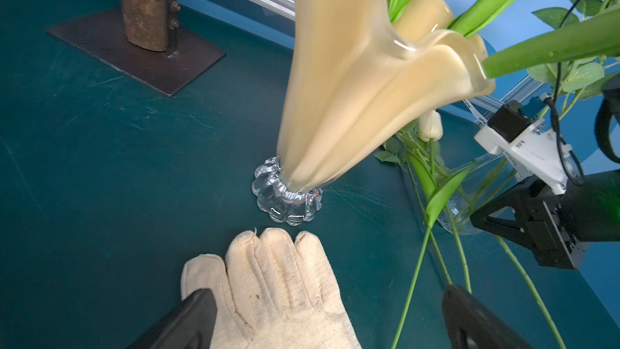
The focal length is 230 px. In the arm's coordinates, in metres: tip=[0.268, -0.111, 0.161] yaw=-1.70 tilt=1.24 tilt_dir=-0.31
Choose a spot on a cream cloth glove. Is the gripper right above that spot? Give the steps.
Cream cloth glove: at (280, 307)
Where the gripper would land: (252, 332)
Gap right in the image ≈ 0.020 m
Gap up in the image ≈ 0.018 m
Image right, in the arm's axes = (cos(yaw), sin(yaw)) = (cos(-1.70), sin(-1.70)) = (-0.129, -0.992)
Image up, in the arm's axes = (-sin(yaw), cos(yaw)) = (0.992, -0.129)
Move = gap right × image right + gap up × image up = 0.020 × (-0.129, -0.992) + 0.018 × (0.992, -0.129) = (0.015, -0.022) m
Goal = tip + move = (0.268, -0.111) + (0.015, -0.022) = (0.283, -0.133) m
Distance to move = √(0.015² + (-0.022)²) = 0.027 m
Lined up (within 0.02 m)? 0.027 ≥ 0.02, so no
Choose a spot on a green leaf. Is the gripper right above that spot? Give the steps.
Green leaf: at (584, 74)
Where the gripper would land: (252, 332)
Gap right in the image ≈ 0.292 m
Gap up in the image ≈ 0.224 m
Image right, in the arm's axes = (cos(yaw), sin(yaw)) = (cos(-1.70), sin(-1.70)) = (-0.129, -0.992)
Image up, in the arm's axes = (-sin(yaw), cos(yaw)) = (0.992, -0.129)
Move = gap right × image right + gap up × image up = 0.292 × (-0.129, -0.992) + 0.224 × (0.992, -0.129) = (0.185, -0.319) m
Goal = tip + move = (0.268, -0.111) + (0.185, -0.319) = (0.453, -0.430) m
Distance to move = √(0.185² + (-0.319)²) = 0.369 m
Lined up (within 0.02 m)? 0.369 ≥ 0.02, so no
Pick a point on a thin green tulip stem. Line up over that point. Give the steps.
Thin green tulip stem: at (426, 236)
Where the gripper would land: (252, 332)
Gap right in the image ≈ 0.228 m
Gap up in the image ≈ 0.117 m
Image right, in the arm's axes = (cos(yaw), sin(yaw)) = (cos(-1.70), sin(-1.70)) = (-0.129, -0.992)
Image up, in the arm's axes = (-sin(yaw), cos(yaw)) = (0.992, -0.129)
Move = gap right × image right + gap up × image up = 0.228 × (-0.129, -0.992) + 0.117 × (0.992, -0.129) = (0.087, -0.241) m
Goal = tip + move = (0.268, -0.111) + (0.087, -0.241) = (0.355, -0.352) m
Distance to move = √(0.087² + (-0.241)²) = 0.256 m
Lined up to begin with (within 0.02 m)? 0.256 ≥ 0.02, so no
